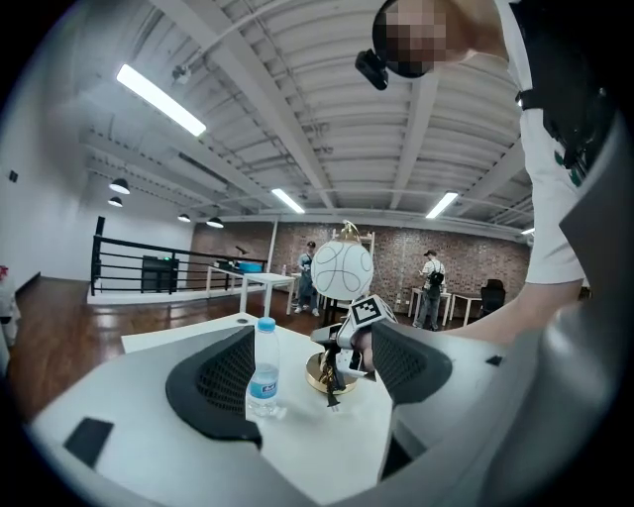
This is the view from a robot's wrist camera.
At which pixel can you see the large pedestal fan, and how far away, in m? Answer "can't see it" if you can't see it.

can't see it

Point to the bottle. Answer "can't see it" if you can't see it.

column 264, row 364

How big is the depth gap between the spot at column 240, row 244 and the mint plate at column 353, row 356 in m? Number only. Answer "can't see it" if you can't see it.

can't see it

